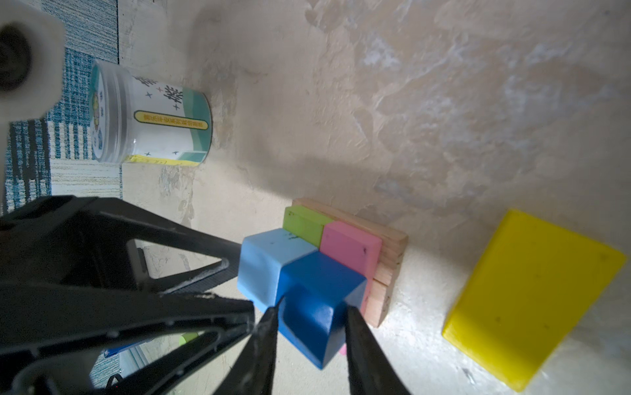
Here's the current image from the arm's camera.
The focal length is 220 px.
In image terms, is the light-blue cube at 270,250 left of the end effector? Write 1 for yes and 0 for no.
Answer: 1
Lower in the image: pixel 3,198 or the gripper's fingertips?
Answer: The gripper's fingertips.
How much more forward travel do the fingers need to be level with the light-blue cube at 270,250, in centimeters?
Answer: 2.7 centimeters.
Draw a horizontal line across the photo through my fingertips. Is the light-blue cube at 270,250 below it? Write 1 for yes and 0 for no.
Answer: 0.
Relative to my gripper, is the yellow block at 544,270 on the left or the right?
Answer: Right.
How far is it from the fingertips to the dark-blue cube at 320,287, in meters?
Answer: 0.015 meters.
